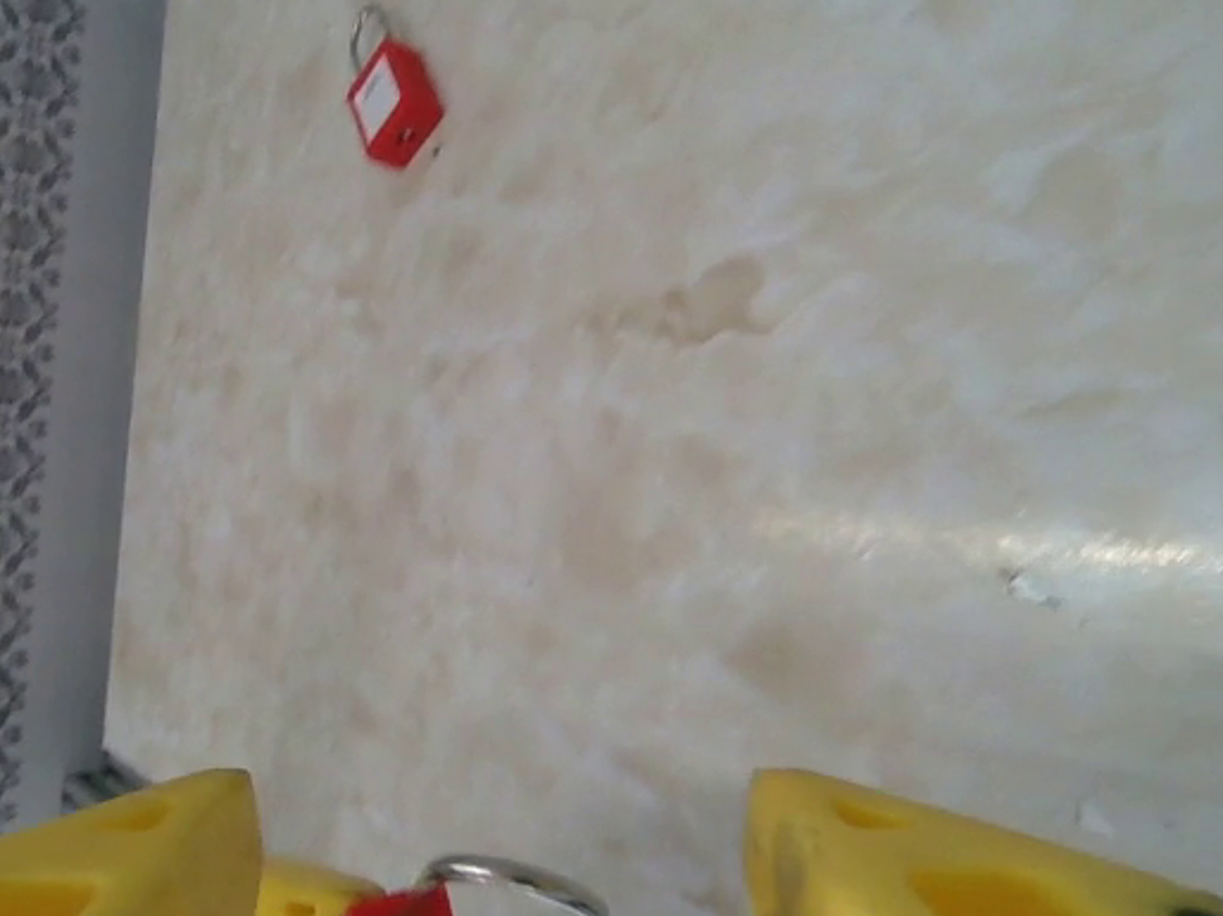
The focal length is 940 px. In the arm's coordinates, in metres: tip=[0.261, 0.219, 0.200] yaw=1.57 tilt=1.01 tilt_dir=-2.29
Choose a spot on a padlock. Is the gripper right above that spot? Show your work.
Padlock: at (396, 105)
Spot straight below the gripper: (1122, 685)
Offset right in the picture ≈ -0.257 m
Offset up in the picture ≈ 0.240 m
Picture right, in the arm's axes = (cos(yaw), sin(yaw)) = (cos(1.57), sin(1.57)) = (0.001, 1.000)
Picture up, in the arm's axes = (-sin(yaw), cos(yaw)) = (-1.000, 0.001)
Move = offset right × picture right + offset up × picture up = -0.257 × (0.001, 1.000) + 0.240 × (-1.000, 0.001) = (-0.240, -0.257) m
Goal = tip + move = (0.261, 0.219) + (-0.240, -0.257) = (0.021, -0.038) m
Distance to move = √((-0.240)² + (-0.257)²) = 0.352 m
Lined up (within 0.02 m)? 0.352 ≥ 0.02, so no
